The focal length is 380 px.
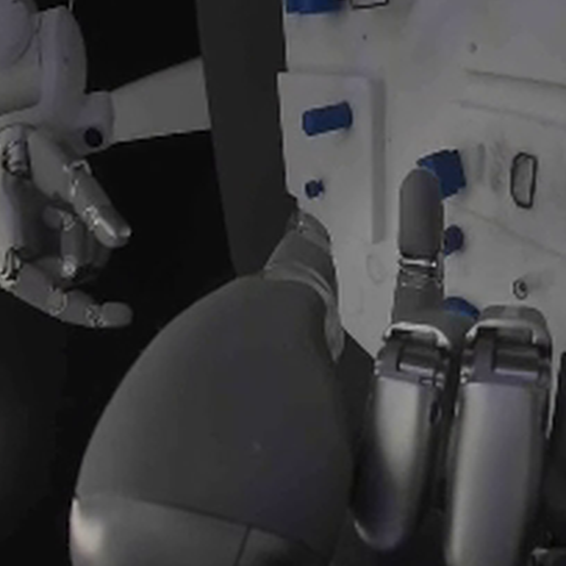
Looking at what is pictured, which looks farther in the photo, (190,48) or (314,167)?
(190,48)

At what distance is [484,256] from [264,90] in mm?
330

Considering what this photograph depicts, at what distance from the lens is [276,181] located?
0.487m

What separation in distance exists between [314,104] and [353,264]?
12.6 centimetres

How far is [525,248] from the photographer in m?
0.180

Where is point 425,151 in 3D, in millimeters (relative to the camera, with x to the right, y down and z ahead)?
(92, -69, 231)

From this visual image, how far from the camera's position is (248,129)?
20.74 inches

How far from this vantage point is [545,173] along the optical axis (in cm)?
15.0

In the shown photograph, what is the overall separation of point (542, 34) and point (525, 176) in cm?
5.7

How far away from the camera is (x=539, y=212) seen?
15.9 centimetres

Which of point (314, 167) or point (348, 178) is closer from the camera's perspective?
point (348, 178)

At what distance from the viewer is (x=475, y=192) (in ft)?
0.636

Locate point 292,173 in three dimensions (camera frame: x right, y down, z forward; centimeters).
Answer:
(0.9, -9.2, 39.3)

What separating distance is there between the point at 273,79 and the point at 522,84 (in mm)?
317

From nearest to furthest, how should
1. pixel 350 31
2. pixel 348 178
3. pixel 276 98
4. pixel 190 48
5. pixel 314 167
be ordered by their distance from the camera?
pixel 350 31 → pixel 348 178 → pixel 314 167 → pixel 276 98 → pixel 190 48

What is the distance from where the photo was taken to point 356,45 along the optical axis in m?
0.263

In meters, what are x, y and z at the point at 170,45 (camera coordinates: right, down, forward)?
(-0.494, -0.795, 1.469)

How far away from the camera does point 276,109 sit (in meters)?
0.432

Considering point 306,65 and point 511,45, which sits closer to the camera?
point 511,45

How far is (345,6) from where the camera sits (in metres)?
0.261

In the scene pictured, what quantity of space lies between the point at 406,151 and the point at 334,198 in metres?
0.093

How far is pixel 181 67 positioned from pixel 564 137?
1.664m

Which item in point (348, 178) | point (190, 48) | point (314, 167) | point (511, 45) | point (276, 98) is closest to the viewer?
point (511, 45)
